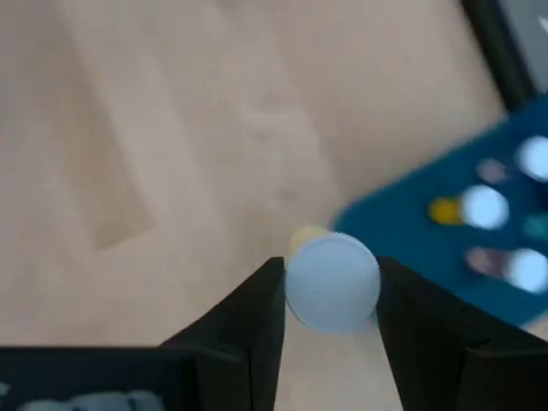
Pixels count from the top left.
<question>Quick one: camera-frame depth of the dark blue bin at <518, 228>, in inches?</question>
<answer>11.6 in.</answer>
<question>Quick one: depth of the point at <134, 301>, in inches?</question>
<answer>11.0 in.</answer>
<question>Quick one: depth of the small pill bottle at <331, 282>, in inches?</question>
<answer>3.8 in.</answer>
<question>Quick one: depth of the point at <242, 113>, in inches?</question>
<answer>11.4 in.</answer>
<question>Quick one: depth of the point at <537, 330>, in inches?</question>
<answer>11.7 in.</answer>
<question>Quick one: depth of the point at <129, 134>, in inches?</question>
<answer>11.2 in.</answer>
